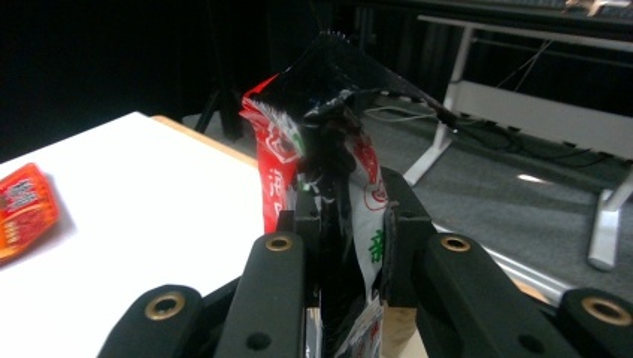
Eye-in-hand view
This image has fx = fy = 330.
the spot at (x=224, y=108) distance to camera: 1.7 m
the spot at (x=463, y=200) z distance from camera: 1.5 m
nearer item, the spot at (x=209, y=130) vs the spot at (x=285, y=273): the spot at (x=285, y=273)
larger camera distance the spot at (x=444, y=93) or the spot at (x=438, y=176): the spot at (x=444, y=93)
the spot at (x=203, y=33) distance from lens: 1.5 m
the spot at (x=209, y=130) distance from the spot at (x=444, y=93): 1.5 m
